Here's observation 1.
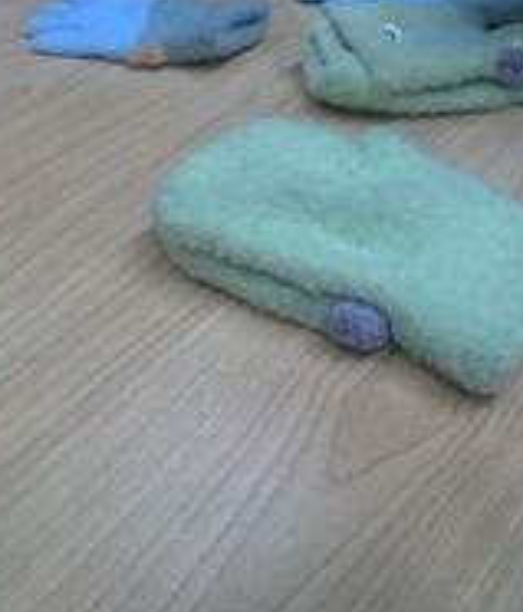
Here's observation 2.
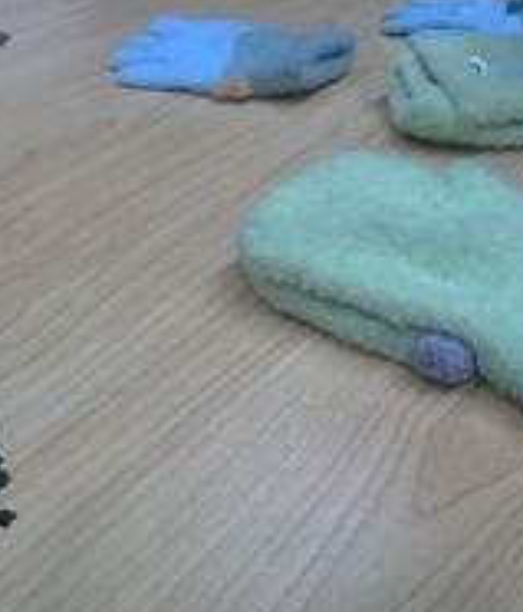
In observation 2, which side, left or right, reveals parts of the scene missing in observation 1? left
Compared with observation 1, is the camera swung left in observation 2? yes
